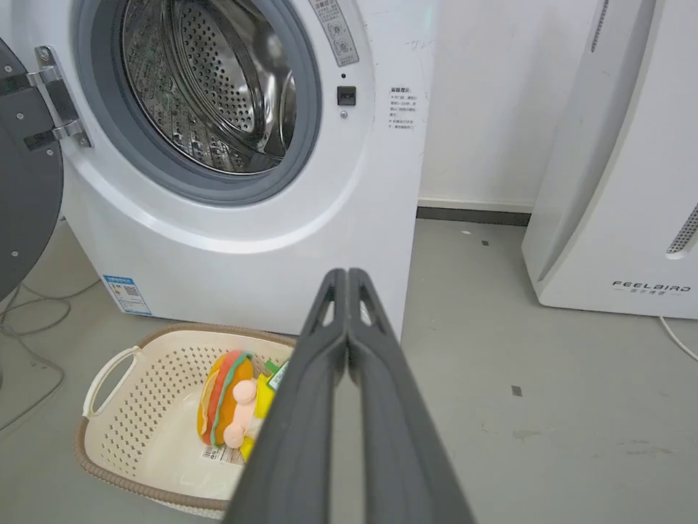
camera to the white appliance located at [640, 183] distance pls
In meters, please. Round it. Number only.
0.57

So how far away from us is point [394, 151] in this picture? In meters, please. Round it. Number only.
0.44

What's the range from the camera to point [605, 409]? In meters, please. Round it. Number only.
0.62

